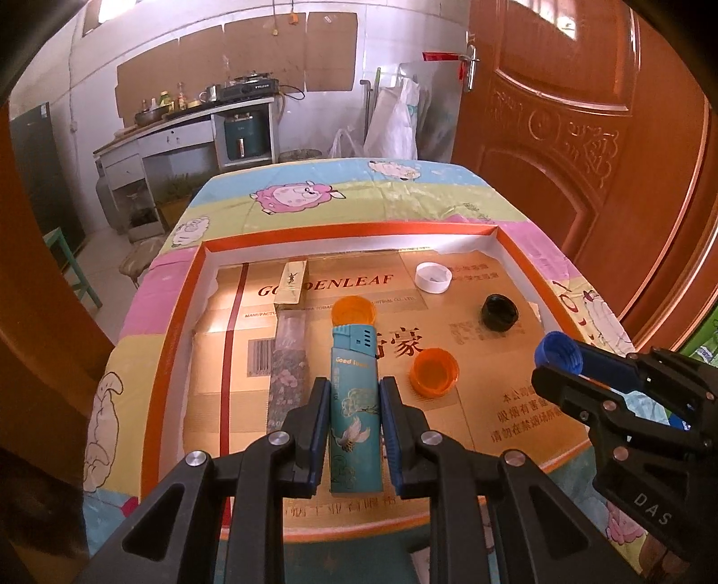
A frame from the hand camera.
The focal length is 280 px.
**Question:** Find which of the tray seen at x=180, y=315 and the lighter seen at x=355, y=404 lies farther from the camera.
**Answer:** the tray

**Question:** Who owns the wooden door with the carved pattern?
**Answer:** I can't tell from the photo who owns the door.

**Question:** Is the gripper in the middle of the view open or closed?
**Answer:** Mostly closed, around an object

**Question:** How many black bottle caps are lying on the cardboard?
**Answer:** There is one black cap on the cardboard.

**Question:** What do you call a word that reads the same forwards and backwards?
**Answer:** A word that reads the same in both directions is called a palindrome.

